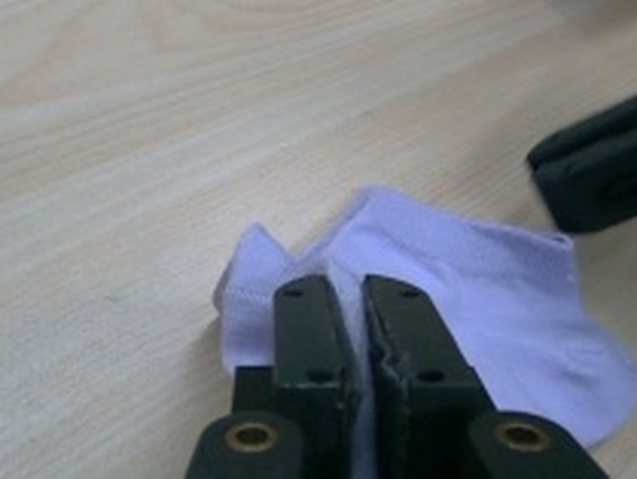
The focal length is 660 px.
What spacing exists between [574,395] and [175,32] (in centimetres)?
17.1

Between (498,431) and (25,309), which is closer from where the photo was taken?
(498,431)

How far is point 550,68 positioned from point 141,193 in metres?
0.182

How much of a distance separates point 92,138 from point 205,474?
0.493 ft

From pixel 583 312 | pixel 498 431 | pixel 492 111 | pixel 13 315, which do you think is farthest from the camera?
pixel 492 111

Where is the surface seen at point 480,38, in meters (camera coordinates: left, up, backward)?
(-0.065, 0.081, -0.277)

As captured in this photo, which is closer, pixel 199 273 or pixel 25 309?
pixel 25 309

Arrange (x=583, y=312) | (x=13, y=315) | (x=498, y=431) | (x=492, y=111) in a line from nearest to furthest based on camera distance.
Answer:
1. (x=498, y=431)
2. (x=13, y=315)
3. (x=583, y=312)
4. (x=492, y=111)

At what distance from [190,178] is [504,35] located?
15.8 centimetres

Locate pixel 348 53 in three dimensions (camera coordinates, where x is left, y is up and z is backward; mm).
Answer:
(-11, 67, -247)

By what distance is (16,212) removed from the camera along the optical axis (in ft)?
0.571

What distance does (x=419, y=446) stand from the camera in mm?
78

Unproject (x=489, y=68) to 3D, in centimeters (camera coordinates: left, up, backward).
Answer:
(-6.7, 6.7, -26.9)

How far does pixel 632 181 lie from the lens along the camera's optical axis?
0.622 ft

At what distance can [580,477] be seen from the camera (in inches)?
2.50

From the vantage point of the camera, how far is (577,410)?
7.61 inches

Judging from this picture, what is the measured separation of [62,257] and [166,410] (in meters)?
0.049

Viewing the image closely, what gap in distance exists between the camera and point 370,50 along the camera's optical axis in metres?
0.251

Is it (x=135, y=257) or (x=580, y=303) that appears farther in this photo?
(x=580, y=303)

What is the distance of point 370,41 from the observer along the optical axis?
254 mm

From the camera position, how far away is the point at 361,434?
8.9cm

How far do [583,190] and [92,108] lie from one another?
146 millimetres

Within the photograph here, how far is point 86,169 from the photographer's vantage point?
0.188 metres
